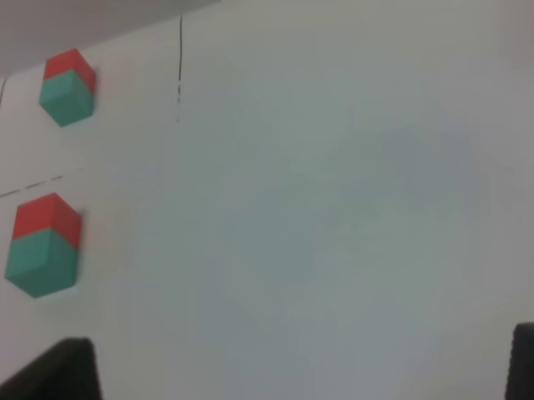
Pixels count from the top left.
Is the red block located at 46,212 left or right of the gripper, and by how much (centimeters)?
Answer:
20.4 left
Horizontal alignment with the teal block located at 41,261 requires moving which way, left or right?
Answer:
left
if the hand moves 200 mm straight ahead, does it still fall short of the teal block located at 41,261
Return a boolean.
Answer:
True
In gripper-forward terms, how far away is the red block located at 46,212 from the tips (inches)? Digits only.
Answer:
13.6
